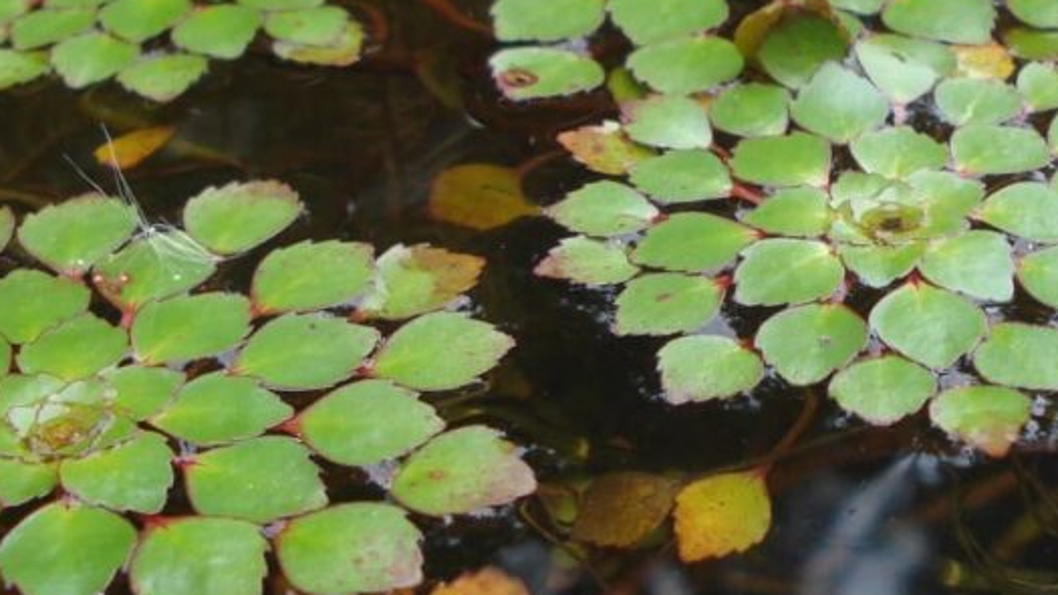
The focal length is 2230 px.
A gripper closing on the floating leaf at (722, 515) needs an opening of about 23 millimetres.
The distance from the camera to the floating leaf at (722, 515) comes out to 490 millimetres.
